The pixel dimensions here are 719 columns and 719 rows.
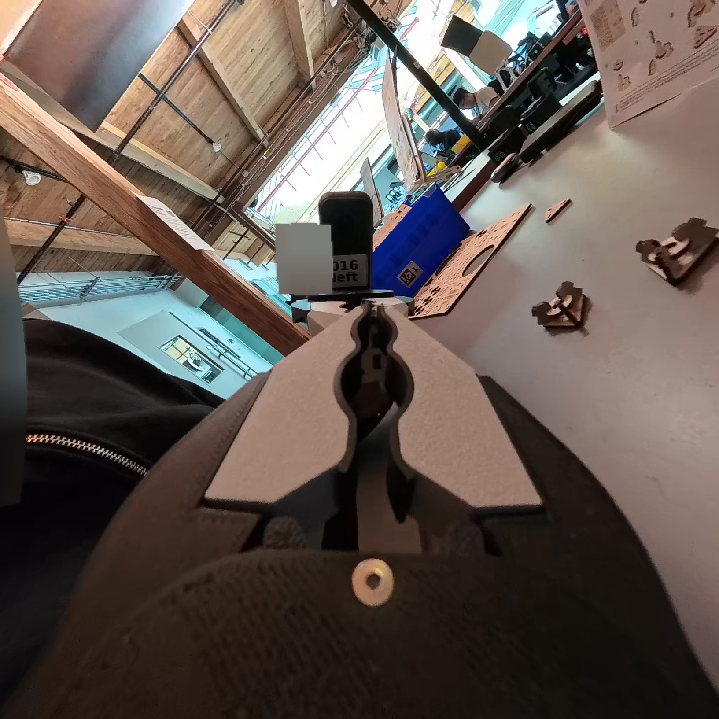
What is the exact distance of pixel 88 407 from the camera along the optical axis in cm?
26.0

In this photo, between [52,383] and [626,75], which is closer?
[52,383]

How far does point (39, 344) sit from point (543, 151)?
2.352ft

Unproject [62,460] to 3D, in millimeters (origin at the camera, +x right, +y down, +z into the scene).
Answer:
(-163, 54, 208)

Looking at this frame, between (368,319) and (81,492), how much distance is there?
19.6 cm

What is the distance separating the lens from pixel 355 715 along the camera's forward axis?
0.042 meters

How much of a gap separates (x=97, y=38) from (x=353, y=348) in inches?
112.79

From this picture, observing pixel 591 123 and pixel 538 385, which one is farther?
pixel 591 123

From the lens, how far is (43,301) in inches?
149.85

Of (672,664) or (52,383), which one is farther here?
(52,383)

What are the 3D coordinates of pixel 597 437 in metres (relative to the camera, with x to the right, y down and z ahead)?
(0.099, 0.032, 0.145)

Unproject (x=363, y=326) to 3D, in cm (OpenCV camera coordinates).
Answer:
(0.2, -1.2, 12.1)

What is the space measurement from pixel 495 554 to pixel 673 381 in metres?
0.125

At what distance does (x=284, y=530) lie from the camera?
6.2cm

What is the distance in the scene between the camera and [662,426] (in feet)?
0.411

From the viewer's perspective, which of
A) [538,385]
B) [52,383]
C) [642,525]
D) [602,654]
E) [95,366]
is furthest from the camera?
[95,366]

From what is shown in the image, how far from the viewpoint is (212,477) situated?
71mm

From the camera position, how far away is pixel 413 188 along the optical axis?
137.1cm

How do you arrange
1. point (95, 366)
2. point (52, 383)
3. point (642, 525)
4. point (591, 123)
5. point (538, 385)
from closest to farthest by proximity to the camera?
1. point (642, 525)
2. point (538, 385)
3. point (52, 383)
4. point (95, 366)
5. point (591, 123)

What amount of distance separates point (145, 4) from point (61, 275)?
3.518 metres

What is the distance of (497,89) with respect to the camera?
354.8 cm

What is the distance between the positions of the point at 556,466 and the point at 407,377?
1.57 inches

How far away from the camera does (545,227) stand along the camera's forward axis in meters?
0.338
